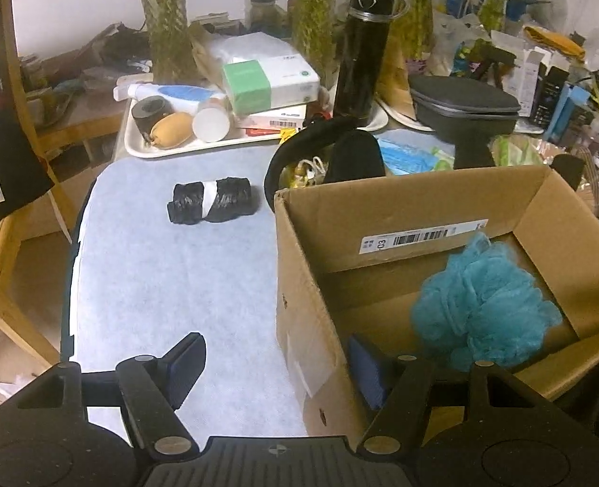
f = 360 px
**Question:** the depth at the spot at column 449, row 126? Give it in inches.
**Answer:** 20 inches

**Question:** Is a pale blue table cover in the frame? Yes or no?
**Answer:** Yes

**Question:** Give the depth of the spot at column 41, row 170 relative to the camera. Give it in inches.
**Answer:** 21 inches

